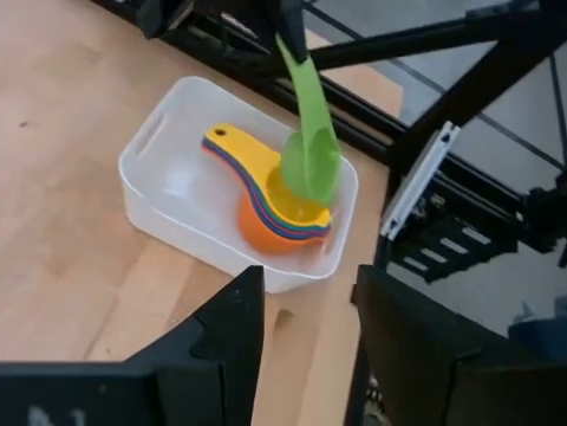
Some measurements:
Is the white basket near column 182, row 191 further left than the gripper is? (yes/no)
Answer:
yes
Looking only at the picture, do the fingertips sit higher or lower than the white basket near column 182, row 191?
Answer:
lower
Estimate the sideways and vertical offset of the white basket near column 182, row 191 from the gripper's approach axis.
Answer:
left 4.2 inches, down 2.1 inches
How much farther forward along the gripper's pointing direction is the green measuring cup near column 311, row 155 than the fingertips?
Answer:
~8.2 inches
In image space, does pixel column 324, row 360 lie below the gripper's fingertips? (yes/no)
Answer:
yes
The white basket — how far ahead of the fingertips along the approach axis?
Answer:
~10.9 inches
